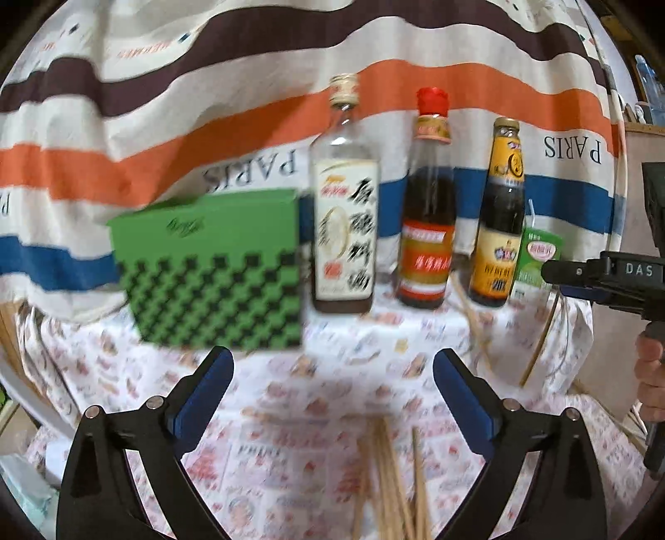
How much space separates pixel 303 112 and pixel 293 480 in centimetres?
43.4

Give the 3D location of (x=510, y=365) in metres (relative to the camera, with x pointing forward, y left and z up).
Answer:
(0.271, -0.245, -0.120)

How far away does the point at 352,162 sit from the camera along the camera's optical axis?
218 mm

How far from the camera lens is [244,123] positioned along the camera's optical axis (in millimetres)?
242

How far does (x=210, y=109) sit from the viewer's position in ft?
0.65

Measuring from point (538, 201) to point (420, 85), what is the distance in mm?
251

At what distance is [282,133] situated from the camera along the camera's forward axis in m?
0.28

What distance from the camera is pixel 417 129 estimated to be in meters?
0.23

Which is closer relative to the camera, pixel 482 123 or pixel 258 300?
pixel 258 300

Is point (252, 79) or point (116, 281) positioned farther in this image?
point (116, 281)

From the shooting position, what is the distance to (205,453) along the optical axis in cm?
22.9

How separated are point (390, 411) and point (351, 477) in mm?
114

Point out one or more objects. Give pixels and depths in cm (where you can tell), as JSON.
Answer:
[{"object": "green checked box", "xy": [216, 270], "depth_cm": 18.8}, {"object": "striped cloth", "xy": [166, 83]}]

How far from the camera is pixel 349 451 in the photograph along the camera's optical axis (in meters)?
0.25

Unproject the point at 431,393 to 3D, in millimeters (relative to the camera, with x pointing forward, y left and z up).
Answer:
(307, -138, -160)

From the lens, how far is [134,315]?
19.6 cm

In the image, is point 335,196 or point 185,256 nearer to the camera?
point 185,256

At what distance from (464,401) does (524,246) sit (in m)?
0.32
